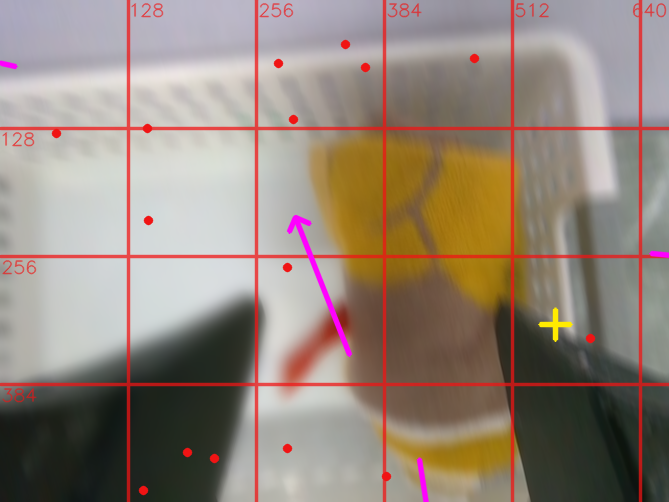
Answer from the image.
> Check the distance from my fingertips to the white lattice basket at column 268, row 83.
10.1 centimeters.
